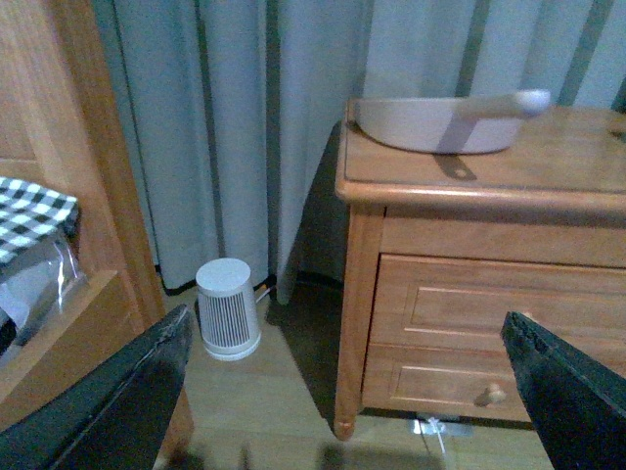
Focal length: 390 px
- How far from the camera would you say the small white heater at pixel (227, 306) is in centimeters? Spell it out.
- Seventy-seven centimetres.
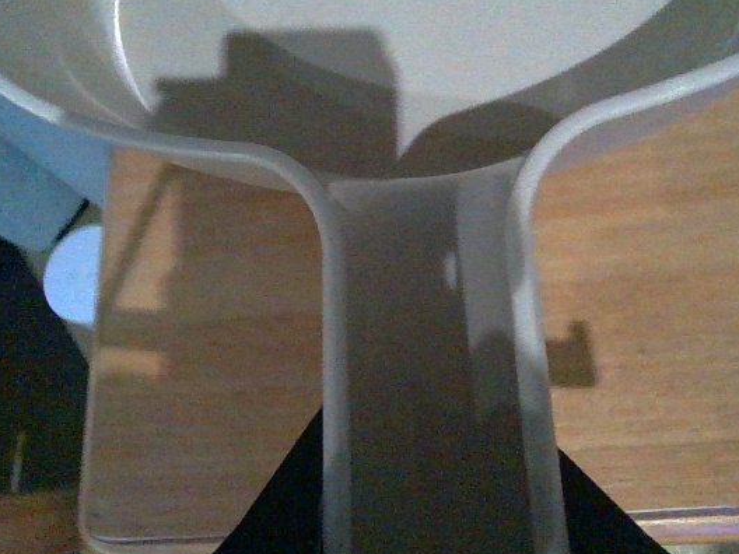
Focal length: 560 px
- How far from the camera would you say the dustpan at pixel (480, 28) is in centimeters? Spell it out.
- Fifteen centimetres.
